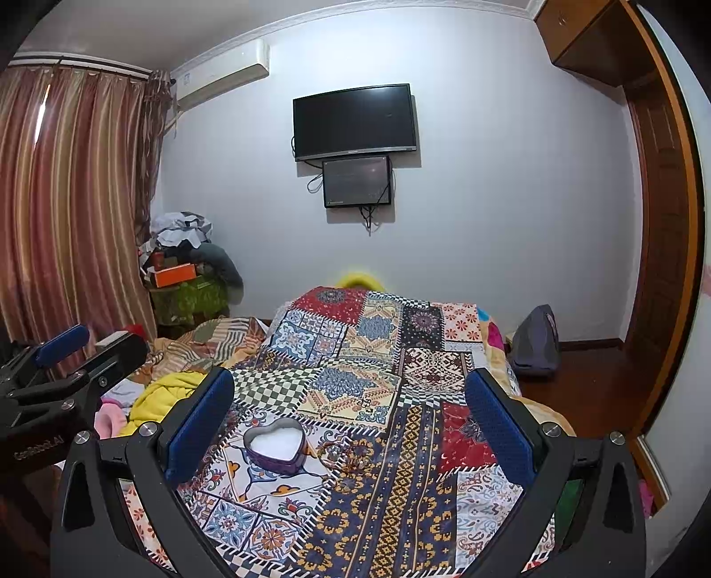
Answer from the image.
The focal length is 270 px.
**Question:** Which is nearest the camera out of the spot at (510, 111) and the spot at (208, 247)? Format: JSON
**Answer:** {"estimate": "spot at (510, 111)"}

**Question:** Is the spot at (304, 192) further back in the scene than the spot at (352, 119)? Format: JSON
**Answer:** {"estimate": true}

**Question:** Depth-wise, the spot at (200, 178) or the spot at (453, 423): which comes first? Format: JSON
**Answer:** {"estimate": "spot at (453, 423)"}

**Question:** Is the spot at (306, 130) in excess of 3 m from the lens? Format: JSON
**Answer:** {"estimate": false}

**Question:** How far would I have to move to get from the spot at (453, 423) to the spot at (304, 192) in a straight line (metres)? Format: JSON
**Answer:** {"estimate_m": 1.58}

